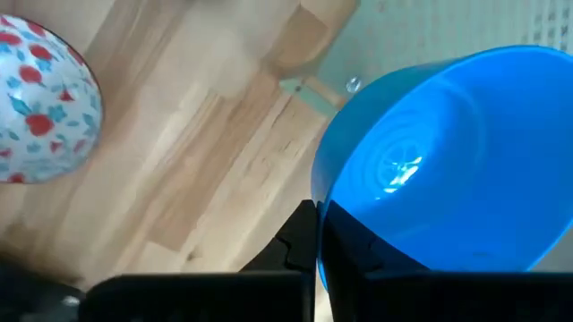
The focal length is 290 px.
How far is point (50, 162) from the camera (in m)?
0.230
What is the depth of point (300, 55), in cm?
29.5
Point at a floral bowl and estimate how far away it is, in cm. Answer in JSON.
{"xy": [50, 95], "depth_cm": 21.2}
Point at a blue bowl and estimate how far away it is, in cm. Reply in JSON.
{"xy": [444, 159], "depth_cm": 15.6}
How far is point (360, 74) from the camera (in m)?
0.314
